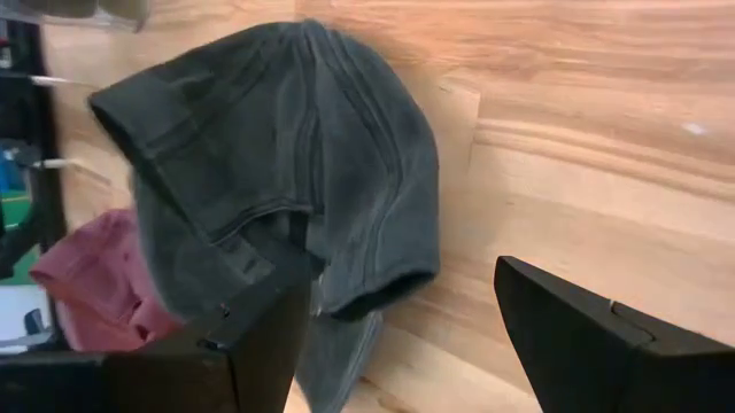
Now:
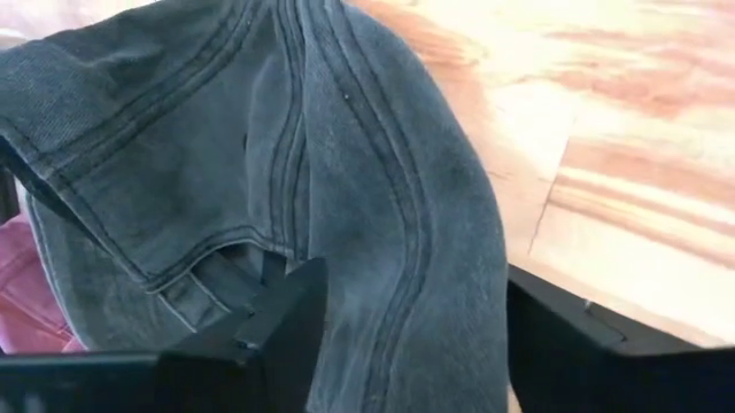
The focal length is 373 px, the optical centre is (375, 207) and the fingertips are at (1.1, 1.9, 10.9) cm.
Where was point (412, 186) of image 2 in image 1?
[390, 142]
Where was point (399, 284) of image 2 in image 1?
[383, 207]
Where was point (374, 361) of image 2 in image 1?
[366, 260]
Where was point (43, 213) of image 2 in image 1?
[140, 187]
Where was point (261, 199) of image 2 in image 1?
[288, 172]
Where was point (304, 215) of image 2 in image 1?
[319, 176]
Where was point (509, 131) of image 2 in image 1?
[445, 102]
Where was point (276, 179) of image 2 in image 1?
[299, 154]
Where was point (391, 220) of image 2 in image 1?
[375, 166]
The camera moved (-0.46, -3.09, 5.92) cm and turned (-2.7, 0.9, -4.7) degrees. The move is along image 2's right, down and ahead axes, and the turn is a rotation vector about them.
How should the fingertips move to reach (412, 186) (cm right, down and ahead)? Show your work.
Match in image 1: (390, 142)
Lens distortion: small
With the camera's turn undone = (390, 142) rotated by (2.7, -0.9, 4.7) degrees = (390, 125)
Parallax in y = 125 - 186 = -61 px
Pixels from centre = 125 - 207 = -82 px
Depth = (focal length · move down - pixels from centre · move ahead) / parallax = (373 · (-3.09) - (-82) · 5.92) / (-61) = (-1152.57 - (-485.44)) / (-61) = -667.13 / (-61) = 10.9 cm
Right of the camera = (x - centre x) · depth / focal length = (412 - 375) · 10.9 / 373 = 1.1 cm
Down from the camera = (y - centre y) · depth / focal length = (186 - 207) · 10.9 / 373 = -0.6 cm
From the fingertips = (right, down, depth) - fingertips = (1.1, -0.6, 10.9) - (1.1, 1.9, 10.9) = (0.0, -2.5, 0.0) cm
Is that point where the fingertips would close? no
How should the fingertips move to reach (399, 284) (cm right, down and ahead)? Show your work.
Match in image 1: (383, 207)
Lens distortion: small
With the camera's turn undone = (383, 207) rotated by (2.7, -0.9, 4.7) degrees = (378, 190)
Parallax in y = 190 - 284 = -94 px
Pixels from centre = 190 - 207 = -17 px
Depth = (focal length · move down - pixels from centre · move ahead) / parallax = (373 · (-3.09) - (-17) · 5.92) / (-94) = (-1152.57 - (-100.64)) / (-94) = -1051.93 / (-94) = 11.2 cm
Right of the camera = (x - centre x) · depth / focal length = (399 - 375) · 11.2 / 373 = 0.7 cm
Down from the camera = (y - centre y) · depth / focal length = (284 - 207) · 11.2 / 373 = 2.3 cm
From the fingertips = (right, down, depth) - fingertips = (0.7, 2.3, 11.2) - (1.1, 1.9, 10.9) = (-0.4, 0.4, 0.3) cm
Is that point where the fingertips would close? yes
